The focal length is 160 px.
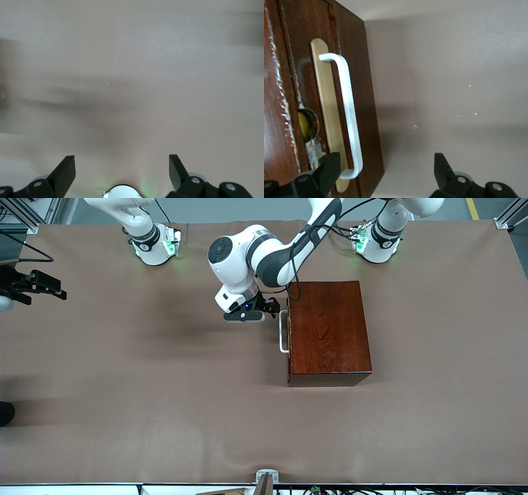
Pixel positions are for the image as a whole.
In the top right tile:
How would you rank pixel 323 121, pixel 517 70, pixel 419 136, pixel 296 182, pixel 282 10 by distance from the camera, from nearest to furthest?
pixel 296 182 < pixel 282 10 < pixel 323 121 < pixel 517 70 < pixel 419 136

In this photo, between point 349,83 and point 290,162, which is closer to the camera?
point 290,162

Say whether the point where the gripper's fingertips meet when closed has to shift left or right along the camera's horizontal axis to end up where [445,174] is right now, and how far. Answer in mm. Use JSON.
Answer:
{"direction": "right", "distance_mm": 45}

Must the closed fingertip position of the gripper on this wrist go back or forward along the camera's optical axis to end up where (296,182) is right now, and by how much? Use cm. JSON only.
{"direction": "back", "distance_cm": 6.4}

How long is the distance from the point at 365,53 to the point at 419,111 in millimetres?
165

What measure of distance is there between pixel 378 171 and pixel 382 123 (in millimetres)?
105

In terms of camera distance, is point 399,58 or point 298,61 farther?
point 399,58

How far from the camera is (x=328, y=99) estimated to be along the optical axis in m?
0.21

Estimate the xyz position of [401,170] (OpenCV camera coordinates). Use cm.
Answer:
(1.1, 16.1, 36.9)

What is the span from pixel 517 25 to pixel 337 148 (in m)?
0.35

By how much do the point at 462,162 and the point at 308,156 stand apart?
0.29 m

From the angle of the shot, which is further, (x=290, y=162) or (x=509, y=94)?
(x=509, y=94)

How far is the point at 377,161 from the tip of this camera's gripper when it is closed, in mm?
194

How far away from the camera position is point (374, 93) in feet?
1.18

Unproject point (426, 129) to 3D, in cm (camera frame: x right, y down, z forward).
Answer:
(6.2, 6.0, 33.8)

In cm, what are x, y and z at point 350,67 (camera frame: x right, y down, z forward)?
(-7.8, -5.5, 26.5)

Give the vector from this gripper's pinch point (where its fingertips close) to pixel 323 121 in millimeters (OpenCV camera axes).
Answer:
(-81, -36, 35)

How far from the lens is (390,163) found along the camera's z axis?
37.4cm

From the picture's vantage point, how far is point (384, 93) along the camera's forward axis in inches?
13.87

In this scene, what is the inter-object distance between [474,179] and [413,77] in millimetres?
244

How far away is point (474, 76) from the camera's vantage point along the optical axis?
298 mm

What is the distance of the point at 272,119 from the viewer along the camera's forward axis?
0.526 ft

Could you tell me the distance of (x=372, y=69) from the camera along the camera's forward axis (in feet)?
1.15

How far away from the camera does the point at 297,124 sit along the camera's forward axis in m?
0.16

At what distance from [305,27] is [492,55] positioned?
296mm

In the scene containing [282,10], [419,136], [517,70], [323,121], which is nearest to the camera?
[282,10]

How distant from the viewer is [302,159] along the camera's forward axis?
0.17 metres
